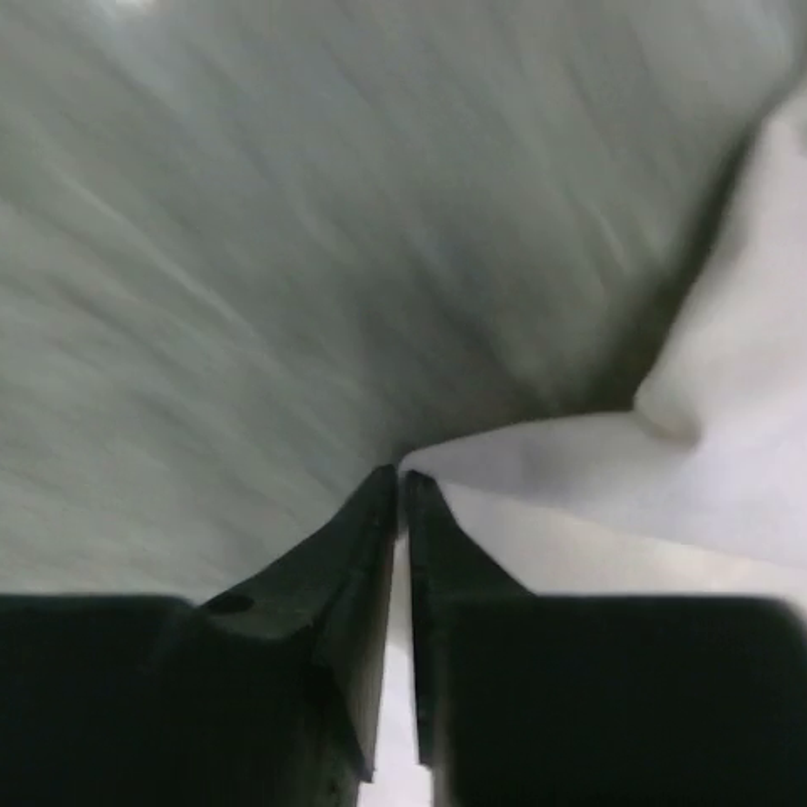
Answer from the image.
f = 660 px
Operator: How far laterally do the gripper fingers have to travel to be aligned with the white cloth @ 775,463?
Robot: right by 0.089m
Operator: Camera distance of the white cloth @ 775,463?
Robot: 0.157m
